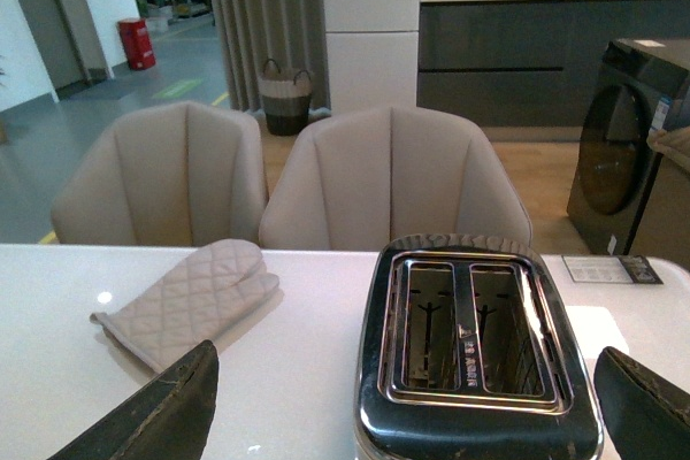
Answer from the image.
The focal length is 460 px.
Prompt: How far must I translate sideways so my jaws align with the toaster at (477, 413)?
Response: Right: 2.2 in

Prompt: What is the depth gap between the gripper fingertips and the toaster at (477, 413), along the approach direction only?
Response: Approximately 4.4 in

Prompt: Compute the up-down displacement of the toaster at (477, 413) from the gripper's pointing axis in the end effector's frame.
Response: Down: 5.7 in

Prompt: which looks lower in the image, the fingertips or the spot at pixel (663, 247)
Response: The fingertips

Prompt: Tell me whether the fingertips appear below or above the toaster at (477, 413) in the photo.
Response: Above

